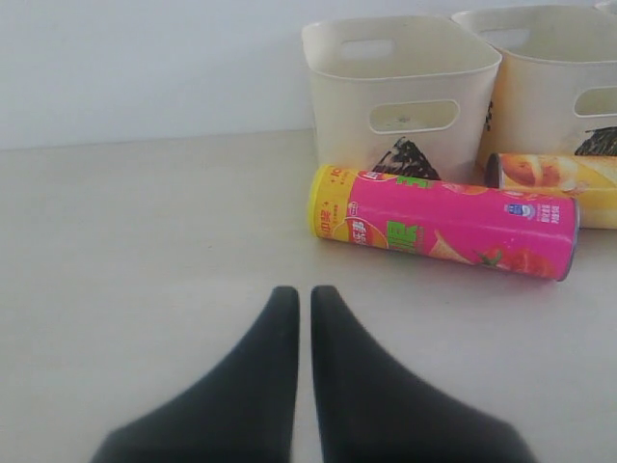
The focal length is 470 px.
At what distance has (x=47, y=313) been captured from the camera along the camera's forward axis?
1.287 ft

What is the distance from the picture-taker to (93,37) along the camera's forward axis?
2.006 feet

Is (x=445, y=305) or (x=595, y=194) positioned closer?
(x=445, y=305)

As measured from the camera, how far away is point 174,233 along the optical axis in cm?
48.2

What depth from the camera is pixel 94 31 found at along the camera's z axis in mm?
608

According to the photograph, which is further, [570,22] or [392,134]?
[570,22]

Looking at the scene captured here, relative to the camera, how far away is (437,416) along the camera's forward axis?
60mm

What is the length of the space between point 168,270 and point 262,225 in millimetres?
106

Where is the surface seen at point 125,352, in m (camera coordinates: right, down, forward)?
(-0.133, 0.105, 0.352)

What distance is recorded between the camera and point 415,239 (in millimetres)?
396

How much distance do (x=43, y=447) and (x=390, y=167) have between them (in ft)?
1.14

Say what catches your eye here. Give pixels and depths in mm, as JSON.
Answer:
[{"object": "magenta tube", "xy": [443, 222], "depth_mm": 380}]

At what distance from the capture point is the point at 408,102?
415mm

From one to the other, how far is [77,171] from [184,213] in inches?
7.89

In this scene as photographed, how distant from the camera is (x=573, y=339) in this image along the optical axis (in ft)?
1.13

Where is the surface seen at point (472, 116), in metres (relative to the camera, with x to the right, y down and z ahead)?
(0.154, -0.087, 0.442)

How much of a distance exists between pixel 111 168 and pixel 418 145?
1.305ft

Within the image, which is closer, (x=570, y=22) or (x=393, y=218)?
(x=393, y=218)
